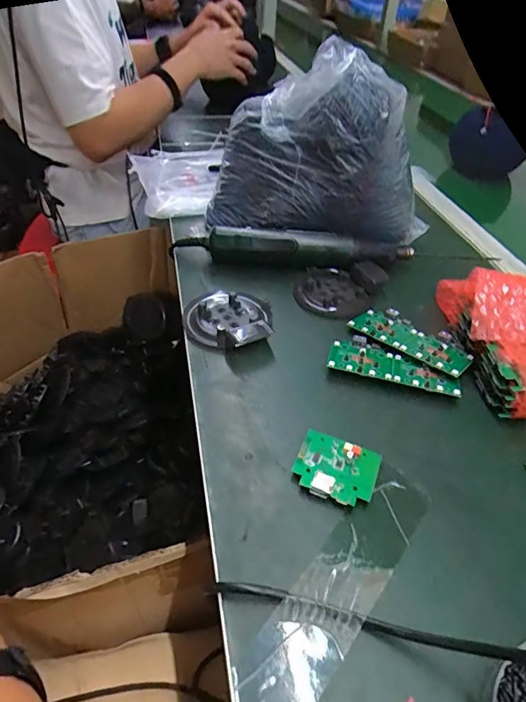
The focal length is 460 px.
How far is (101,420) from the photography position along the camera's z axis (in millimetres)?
869

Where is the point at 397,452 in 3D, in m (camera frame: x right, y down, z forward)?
(0.109, 0.083, 0.374)

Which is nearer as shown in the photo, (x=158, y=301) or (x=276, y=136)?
(x=276, y=136)

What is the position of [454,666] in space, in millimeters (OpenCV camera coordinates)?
(107, 177, 257)

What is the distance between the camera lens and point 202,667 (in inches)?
16.85

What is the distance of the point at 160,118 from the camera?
92.1 cm

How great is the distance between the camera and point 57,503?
0.758m

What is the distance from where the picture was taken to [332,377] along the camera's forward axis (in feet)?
1.419

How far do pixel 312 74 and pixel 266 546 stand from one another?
0.505 m

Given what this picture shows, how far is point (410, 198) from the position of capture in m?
0.587

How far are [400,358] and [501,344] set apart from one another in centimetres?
8.7

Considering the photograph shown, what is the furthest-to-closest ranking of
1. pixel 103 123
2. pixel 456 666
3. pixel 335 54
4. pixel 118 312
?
pixel 118 312 > pixel 103 123 > pixel 335 54 > pixel 456 666

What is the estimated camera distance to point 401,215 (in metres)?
0.580

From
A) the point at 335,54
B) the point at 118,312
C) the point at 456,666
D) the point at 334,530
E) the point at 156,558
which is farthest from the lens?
the point at 118,312

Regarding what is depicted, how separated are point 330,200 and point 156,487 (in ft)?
1.869

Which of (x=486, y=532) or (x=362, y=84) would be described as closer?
(x=486, y=532)

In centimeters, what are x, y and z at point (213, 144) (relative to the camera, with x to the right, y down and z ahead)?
(-9.3, -38.5, 85.6)

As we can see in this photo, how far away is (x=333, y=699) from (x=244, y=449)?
0.553ft

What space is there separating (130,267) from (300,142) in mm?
468

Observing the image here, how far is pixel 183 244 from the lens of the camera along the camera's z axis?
0.569m

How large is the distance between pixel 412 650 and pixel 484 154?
2.750 feet

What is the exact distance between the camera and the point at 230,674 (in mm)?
252

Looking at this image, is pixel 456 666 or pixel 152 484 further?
pixel 152 484
